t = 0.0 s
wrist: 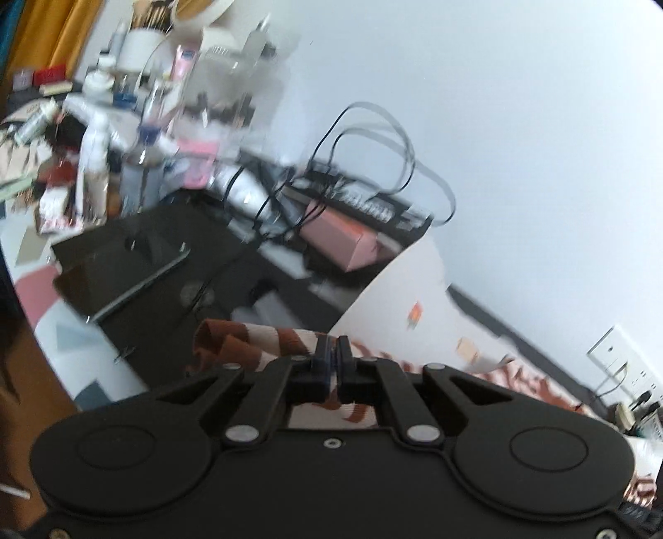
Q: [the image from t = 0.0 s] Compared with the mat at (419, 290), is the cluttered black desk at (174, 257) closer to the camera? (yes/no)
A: yes
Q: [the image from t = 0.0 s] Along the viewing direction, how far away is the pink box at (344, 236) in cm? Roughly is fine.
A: 46cm
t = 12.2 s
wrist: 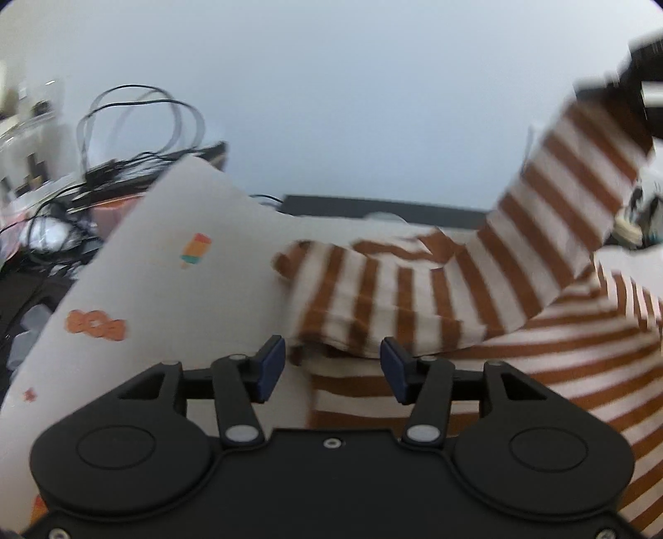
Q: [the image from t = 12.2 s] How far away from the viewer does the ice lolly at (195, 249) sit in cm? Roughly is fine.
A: 32cm
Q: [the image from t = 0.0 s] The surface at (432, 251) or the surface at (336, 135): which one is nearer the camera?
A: the surface at (432, 251)
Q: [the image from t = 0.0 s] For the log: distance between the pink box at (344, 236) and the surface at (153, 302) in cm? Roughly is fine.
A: 28cm
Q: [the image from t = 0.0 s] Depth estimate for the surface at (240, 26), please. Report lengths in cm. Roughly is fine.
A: 53cm
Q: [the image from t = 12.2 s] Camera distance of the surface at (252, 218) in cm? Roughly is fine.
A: 38cm
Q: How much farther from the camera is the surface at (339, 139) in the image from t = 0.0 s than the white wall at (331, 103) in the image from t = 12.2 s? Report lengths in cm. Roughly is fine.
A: 18cm
